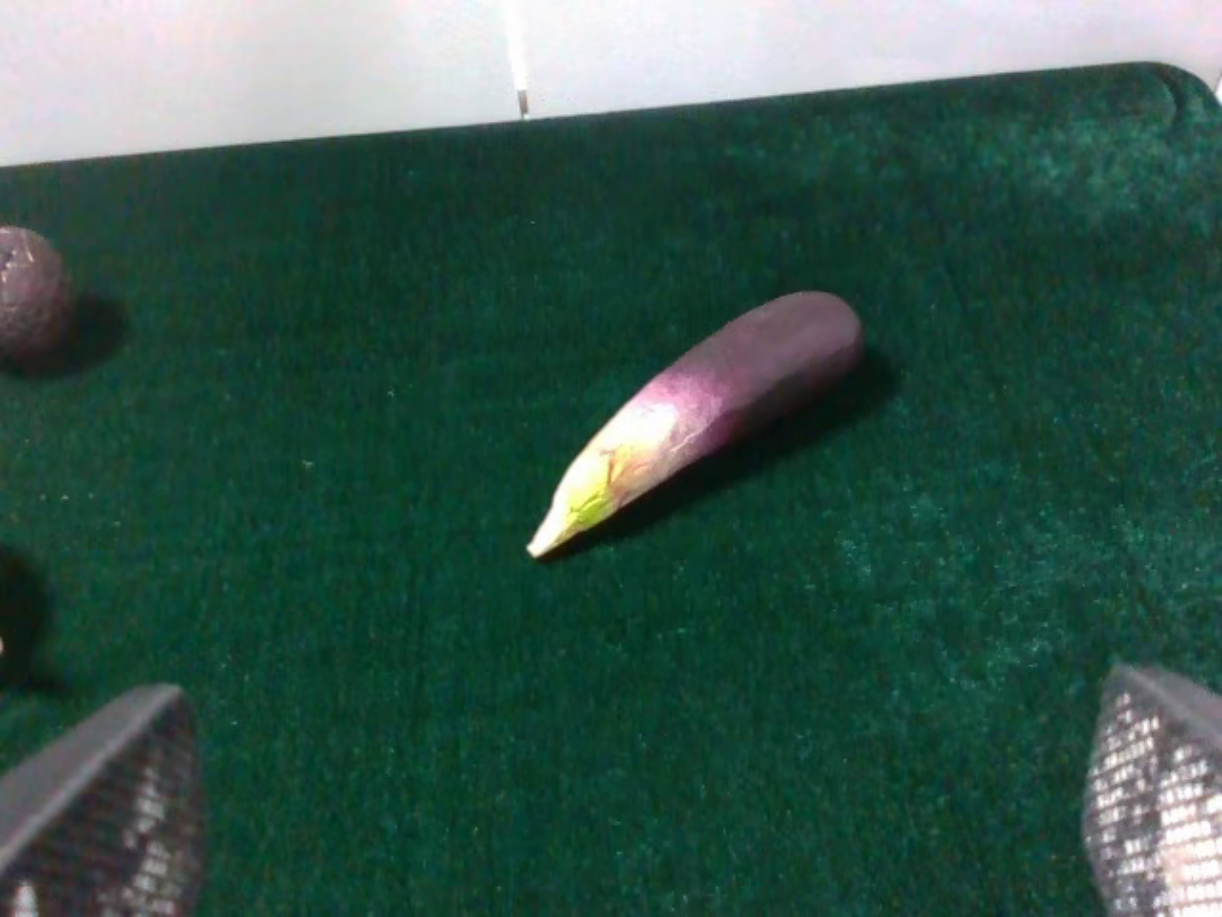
Input: Estimate the distance between the camera and the green cloth.
Output: 17.2 inches
Input: Estimate the distance between the camera and the eggplant.
Output: 18.4 inches
Input: Could you tell me the width of the eggplant?
Output: 1.5 inches
Input: Length of the eggplant?
Output: 5.9 inches
